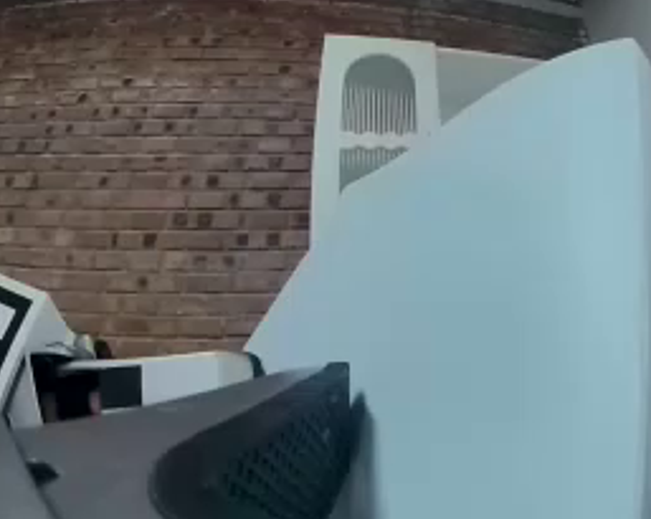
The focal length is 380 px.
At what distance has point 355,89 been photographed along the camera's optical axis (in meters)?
0.945

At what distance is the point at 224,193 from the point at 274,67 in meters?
0.507

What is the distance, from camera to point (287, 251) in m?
1.245

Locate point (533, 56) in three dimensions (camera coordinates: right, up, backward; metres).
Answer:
(0.845, 0.900, -1.357)

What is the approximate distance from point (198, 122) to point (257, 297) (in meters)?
0.619

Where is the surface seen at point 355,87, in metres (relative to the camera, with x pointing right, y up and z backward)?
(0.054, 0.434, -0.948)

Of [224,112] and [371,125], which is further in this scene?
[224,112]

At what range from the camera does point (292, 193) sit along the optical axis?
1.284m

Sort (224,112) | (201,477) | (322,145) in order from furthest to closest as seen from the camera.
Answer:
(224,112) > (322,145) > (201,477)

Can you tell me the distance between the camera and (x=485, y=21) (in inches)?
55.36

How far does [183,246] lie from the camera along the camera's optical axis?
4.157ft

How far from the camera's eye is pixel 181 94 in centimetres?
138.1

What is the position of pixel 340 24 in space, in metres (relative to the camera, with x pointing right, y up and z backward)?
(-0.006, 0.927, -1.428)

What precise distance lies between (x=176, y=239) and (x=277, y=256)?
0.319 metres

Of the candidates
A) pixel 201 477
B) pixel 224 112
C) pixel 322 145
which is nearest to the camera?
pixel 201 477

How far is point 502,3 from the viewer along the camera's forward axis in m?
1.430

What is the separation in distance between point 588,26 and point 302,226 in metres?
1.642

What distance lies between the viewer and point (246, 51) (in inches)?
55.62

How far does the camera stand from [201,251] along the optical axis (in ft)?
4.135

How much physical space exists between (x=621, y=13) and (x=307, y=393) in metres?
1.888

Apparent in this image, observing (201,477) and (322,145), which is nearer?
(201,477)

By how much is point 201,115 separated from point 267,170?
0.323 m
